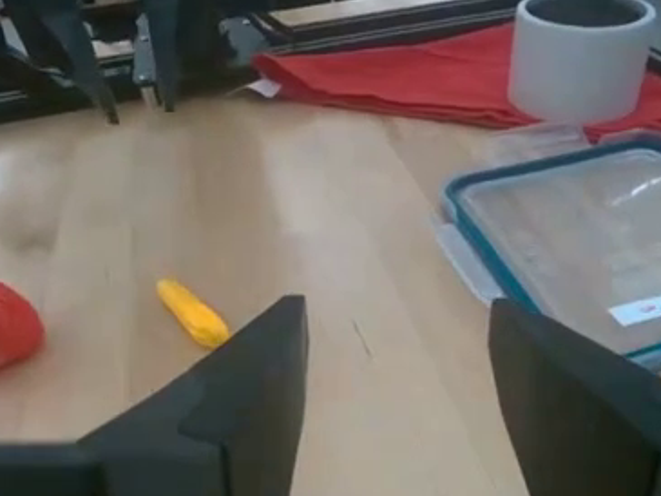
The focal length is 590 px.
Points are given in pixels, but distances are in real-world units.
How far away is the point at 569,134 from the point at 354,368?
0.24 m

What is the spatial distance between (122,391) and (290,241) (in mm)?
129

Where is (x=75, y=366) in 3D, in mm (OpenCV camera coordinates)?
(-126, 59, 297)

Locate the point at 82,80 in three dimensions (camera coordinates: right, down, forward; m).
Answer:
(-0.122, -0.083, 0.292)

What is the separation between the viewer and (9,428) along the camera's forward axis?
0.892ft

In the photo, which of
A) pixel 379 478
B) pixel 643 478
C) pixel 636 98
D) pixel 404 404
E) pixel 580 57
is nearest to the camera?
pixel 643 478

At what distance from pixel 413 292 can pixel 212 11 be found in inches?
7.67

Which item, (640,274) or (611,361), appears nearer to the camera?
(611,361)

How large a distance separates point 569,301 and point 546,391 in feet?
0.74

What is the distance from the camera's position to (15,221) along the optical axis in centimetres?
40.2

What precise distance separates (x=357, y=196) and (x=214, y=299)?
0.12 metres

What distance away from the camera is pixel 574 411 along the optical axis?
76 millimetres

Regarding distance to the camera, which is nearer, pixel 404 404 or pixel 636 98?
pixel 404 404

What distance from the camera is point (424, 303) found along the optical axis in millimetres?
308

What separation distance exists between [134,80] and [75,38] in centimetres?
24.6

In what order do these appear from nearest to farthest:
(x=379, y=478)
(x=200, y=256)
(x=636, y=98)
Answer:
(x=379, y=478), (x=200, y=256), (x=636, y=98)

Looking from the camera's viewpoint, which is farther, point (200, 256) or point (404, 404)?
point (200, 256)

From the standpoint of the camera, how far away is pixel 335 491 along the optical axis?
0.23 m

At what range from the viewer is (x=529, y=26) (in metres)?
0.42

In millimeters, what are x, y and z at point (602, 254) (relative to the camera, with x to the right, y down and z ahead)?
(150, 3, 319)

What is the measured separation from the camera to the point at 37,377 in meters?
0.29

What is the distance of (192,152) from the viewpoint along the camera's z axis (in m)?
0.46

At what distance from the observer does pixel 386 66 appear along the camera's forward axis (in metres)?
0.53
